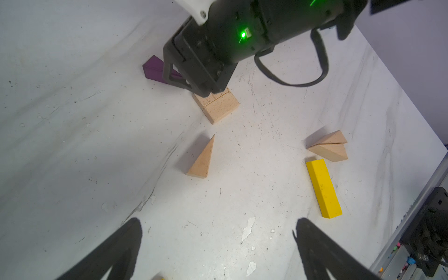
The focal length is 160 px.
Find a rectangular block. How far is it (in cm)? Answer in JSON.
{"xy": [321, 180], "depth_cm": 27.0}
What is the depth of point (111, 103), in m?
0.23
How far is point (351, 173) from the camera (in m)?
0.31
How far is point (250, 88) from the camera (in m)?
0.30
